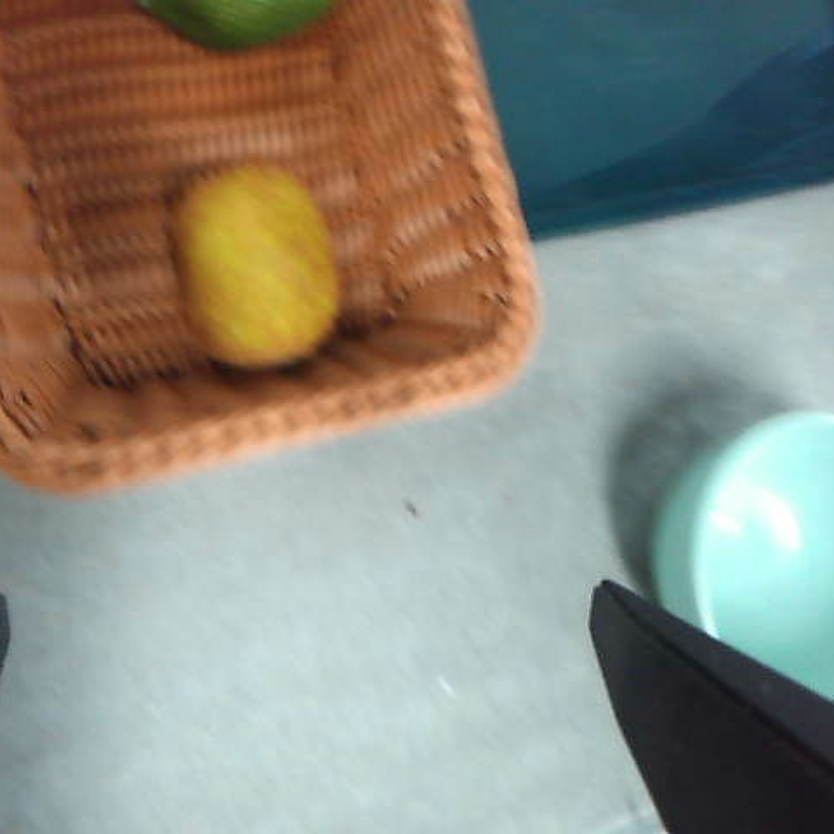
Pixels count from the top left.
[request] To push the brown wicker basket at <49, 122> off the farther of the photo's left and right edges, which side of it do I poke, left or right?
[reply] left
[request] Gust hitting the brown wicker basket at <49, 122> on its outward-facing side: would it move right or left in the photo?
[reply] right
